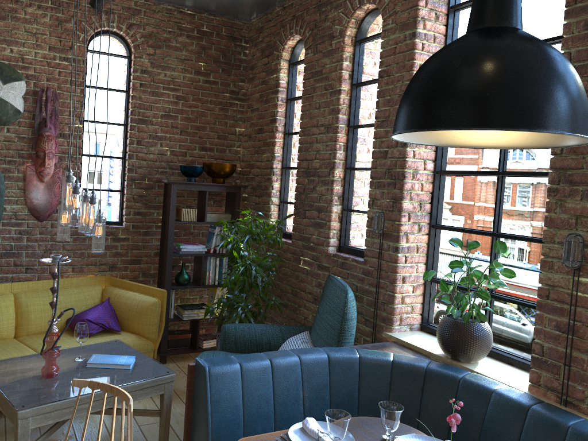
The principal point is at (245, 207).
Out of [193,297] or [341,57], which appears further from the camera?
[193,297]

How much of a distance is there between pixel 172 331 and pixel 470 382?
3.01 m

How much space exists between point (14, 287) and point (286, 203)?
240 cm

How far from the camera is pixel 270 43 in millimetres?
4686

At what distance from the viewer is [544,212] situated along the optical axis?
2604 millimetres

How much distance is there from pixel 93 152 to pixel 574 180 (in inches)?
148

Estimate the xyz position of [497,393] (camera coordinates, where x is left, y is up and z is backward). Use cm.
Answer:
(-115, -85, -231)

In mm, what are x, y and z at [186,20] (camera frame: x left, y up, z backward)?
(573, 1784, -4825)

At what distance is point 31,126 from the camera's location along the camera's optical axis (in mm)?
4284

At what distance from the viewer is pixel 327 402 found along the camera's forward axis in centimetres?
261

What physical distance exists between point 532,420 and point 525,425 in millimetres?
43

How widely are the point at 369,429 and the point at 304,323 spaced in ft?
5.94

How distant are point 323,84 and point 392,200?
1.22 metres

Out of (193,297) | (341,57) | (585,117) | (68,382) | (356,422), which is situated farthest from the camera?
(193,297)

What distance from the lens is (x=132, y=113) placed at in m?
4.66

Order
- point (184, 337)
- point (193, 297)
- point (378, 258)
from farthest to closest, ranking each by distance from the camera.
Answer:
1. point (193, 297)
2. point (184, 337)
3. point (378, 258)

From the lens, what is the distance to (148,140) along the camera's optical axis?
186 inches

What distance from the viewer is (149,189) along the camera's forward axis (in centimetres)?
478

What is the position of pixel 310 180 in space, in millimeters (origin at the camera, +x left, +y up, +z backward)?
(-511, 218, -4017)

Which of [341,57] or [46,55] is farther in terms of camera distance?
[46,55]

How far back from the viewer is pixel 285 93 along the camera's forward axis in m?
4.58

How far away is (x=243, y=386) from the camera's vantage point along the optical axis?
243 cm

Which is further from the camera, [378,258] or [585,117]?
[378,258]
